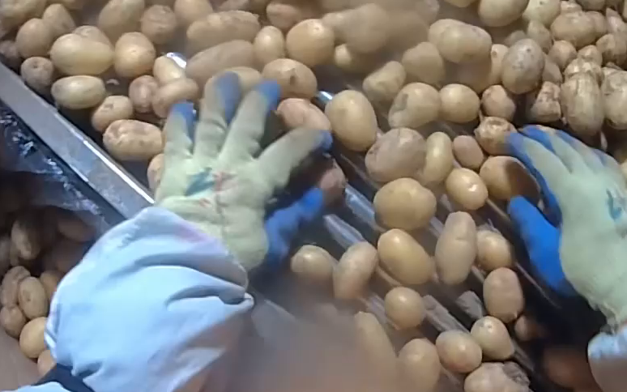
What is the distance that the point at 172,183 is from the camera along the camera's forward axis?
1.222 feet

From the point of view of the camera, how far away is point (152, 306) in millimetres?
275

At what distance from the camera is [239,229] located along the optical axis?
13.69 inches

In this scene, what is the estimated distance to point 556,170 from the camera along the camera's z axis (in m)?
0.355

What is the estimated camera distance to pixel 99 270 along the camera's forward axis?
0.959 feet

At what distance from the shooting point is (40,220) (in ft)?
2.037

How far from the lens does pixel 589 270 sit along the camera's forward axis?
1.031 ft

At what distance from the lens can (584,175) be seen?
0.345 metres

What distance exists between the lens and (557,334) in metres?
0.420

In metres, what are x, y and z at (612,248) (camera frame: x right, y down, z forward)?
(0.215, 0.029, 0.310)
